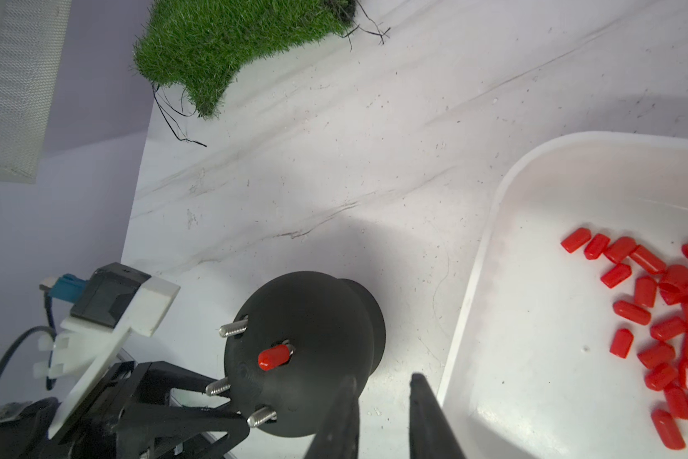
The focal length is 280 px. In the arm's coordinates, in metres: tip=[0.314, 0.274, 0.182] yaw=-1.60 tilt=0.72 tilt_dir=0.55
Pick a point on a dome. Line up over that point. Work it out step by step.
Dome: pixel (314, 316)
Spot straight below the gripper: (464, 317)
Gap right in the image ≈ -0.092 m
Gap up in the image ≈ 0.005 m
Image right, in the arm's axes = (cos(yaw), sin(yaw)) = (cos(-1.60), sin(-1.60)) = (-0.029, -1.000)
Image up, in the arm's axes = (-sin(yaw), cos(yaw)) = (1.000, -0.029)
Move = gap right × image right + gap up × image up = -0.092 × (-0.029, -1.000) + 0.005 × (1.000, -0.029) = (0.008, 0.092) m
New position = tip + move = (0.314, 0.274) + (0.008, 0.092) = (0.322, 0.366) m
Distance to move = √(0.008² + 0.092²) = 0.092 m
Already lined up (within 0.02 m)? 0.092 ≥ 0.02, so no
